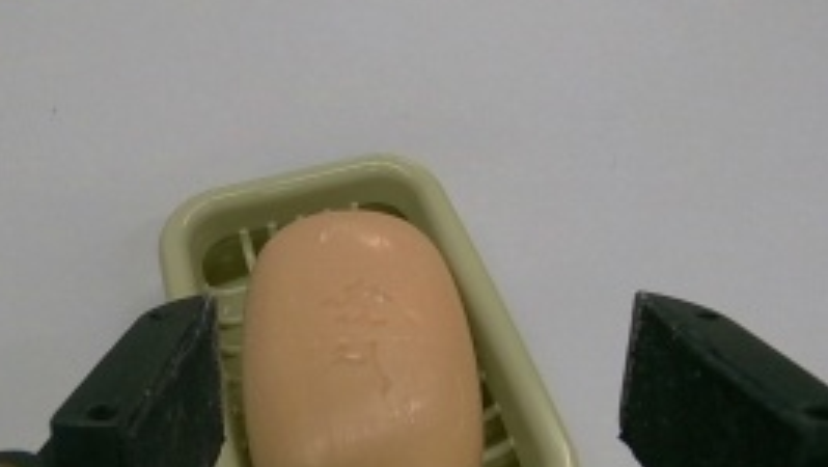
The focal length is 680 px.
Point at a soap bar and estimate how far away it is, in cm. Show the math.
Position in the image: (359, 353)
Edges: (244, 381), (477, 381)
Size in pixels = 477 - 244 = 233 px
Real size ≈ 5.5 cm
Depth = focal length × real size / size in pixels = 680 × 5.5 / 233 = 16.1 cm
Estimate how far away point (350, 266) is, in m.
0.167
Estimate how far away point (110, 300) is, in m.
0.215
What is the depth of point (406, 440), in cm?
15.0
